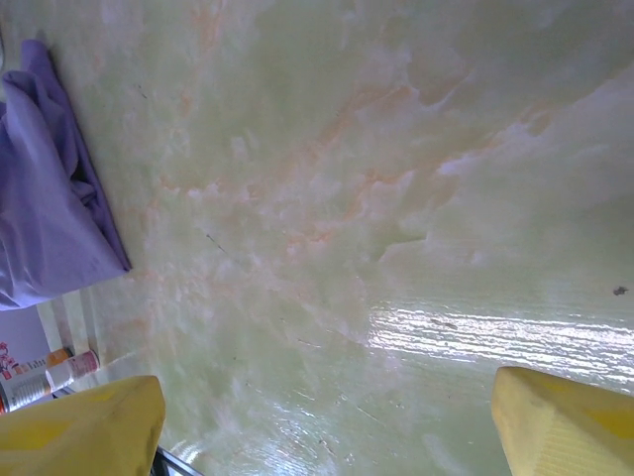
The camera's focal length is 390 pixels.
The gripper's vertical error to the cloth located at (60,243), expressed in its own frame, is 3.2 inches down.
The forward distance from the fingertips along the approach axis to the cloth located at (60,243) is 9.9 inches.
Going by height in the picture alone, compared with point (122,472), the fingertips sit higher.
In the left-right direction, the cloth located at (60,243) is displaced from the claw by 9.6 inches to the left.
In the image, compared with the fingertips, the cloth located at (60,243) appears higher.
